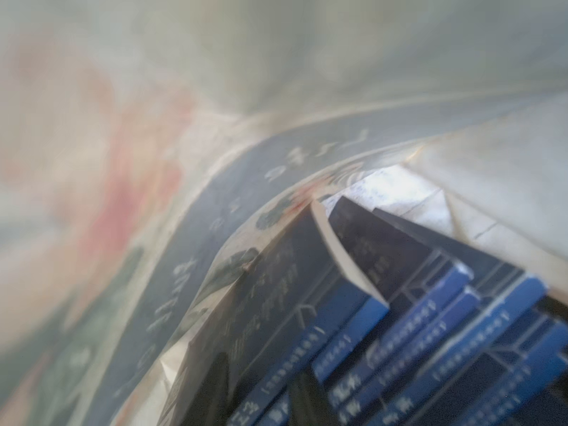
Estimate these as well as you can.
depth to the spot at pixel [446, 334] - 8.9 cm
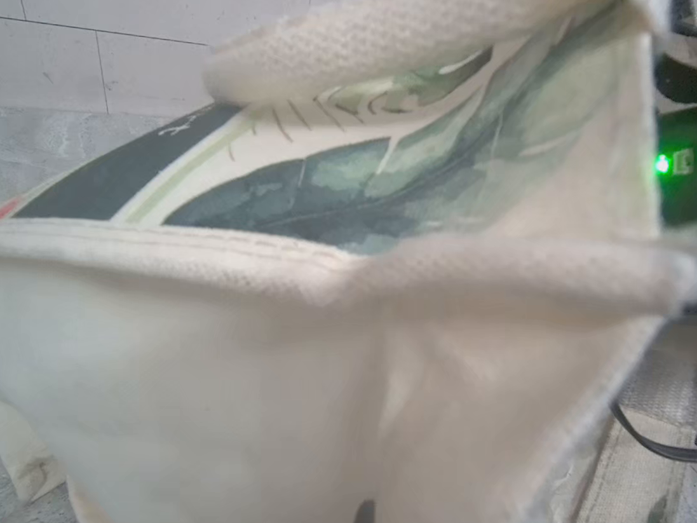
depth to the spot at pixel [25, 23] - 47.7 cm
